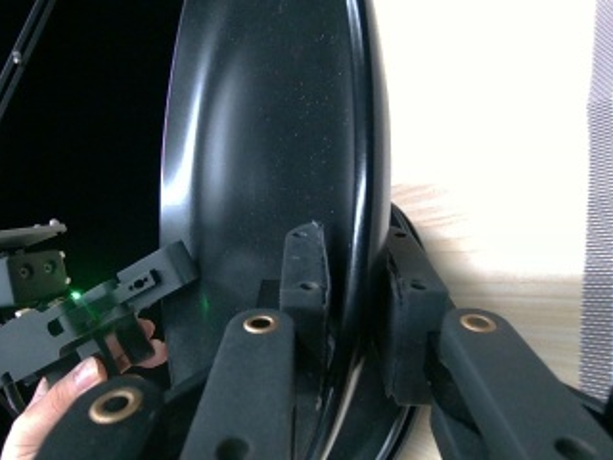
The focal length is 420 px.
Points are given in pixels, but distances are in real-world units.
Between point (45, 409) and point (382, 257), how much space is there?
0.222 metres

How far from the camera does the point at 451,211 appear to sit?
0.256 m

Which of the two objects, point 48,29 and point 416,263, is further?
point 48,29

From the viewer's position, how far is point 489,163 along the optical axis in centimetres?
24.3

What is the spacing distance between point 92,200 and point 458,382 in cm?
117.2

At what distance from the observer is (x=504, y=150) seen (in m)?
0.236

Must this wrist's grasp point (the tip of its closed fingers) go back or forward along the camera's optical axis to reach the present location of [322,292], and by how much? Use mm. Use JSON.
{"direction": "back", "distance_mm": 36}

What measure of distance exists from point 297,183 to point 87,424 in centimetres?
11.6

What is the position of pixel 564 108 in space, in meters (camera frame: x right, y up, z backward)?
(0.133, 0.063, -0.213)

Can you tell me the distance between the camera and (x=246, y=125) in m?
0.199

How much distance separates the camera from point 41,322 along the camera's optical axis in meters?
0.205

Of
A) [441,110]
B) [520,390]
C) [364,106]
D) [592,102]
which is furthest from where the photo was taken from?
[441,110]

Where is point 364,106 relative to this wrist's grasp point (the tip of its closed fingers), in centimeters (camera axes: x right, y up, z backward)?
(0.1, 3.0, 3.4)

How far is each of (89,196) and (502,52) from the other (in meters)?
1.066

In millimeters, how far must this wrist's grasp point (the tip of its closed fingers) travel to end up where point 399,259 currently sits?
30

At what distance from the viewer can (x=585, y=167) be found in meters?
0.193

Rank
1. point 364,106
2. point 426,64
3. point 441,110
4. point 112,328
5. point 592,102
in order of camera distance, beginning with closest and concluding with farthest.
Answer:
point 364,106, point 592,102, point 112,328, point 441,110, point 426,64

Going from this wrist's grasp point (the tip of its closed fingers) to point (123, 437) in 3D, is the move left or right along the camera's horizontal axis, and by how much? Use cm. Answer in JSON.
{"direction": "left", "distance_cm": 3.2}

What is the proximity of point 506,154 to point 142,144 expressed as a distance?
1.102m

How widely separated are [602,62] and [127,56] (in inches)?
48.35

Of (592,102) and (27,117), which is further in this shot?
(27,117)

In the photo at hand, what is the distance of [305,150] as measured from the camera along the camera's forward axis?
5.92 inches

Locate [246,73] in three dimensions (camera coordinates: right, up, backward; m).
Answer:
(-0.029, 0.075, -0.199)

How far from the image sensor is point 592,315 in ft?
0.563

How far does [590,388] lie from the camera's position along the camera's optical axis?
164 mm

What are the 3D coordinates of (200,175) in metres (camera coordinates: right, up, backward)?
(-0.060, 0.031, -0.236)

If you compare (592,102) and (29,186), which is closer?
(592,102)
